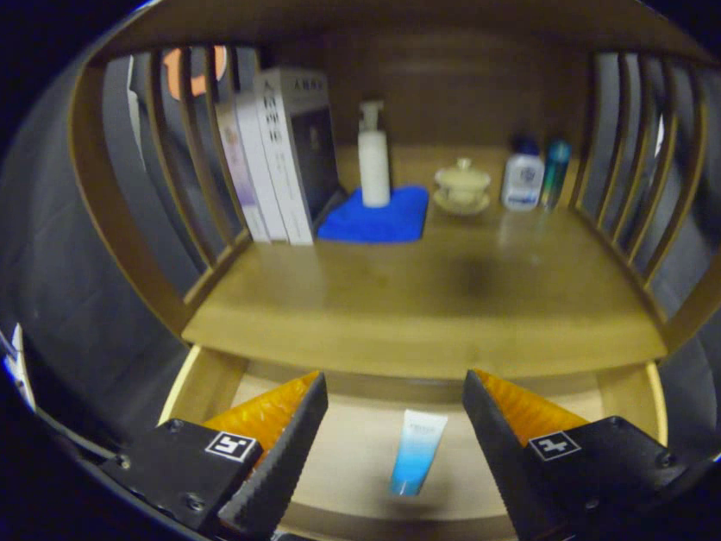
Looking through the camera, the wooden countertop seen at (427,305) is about 252 mm away.
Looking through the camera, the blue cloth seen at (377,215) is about 382 mm away.
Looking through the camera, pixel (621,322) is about 180 mm away.
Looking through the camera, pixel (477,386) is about 120 mm away.
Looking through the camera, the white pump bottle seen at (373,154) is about 366 mm away.
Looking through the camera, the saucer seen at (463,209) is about 370 mm away.
